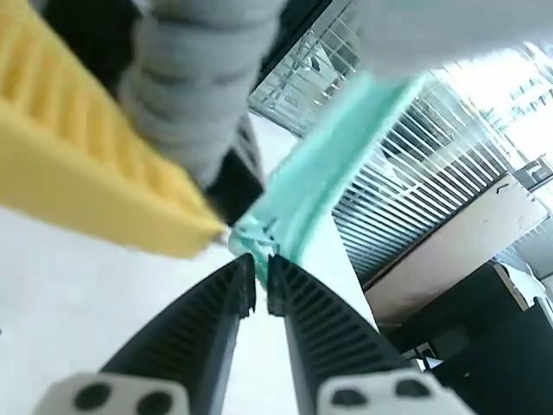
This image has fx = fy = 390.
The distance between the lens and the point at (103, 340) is 23.2 cm.
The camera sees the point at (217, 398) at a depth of 8.6 cm.
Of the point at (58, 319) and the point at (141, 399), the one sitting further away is the point at (58, 319).
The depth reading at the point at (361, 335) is 9.7 cm.
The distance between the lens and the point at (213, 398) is 8.3 cm.
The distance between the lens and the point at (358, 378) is 8.0 cm.
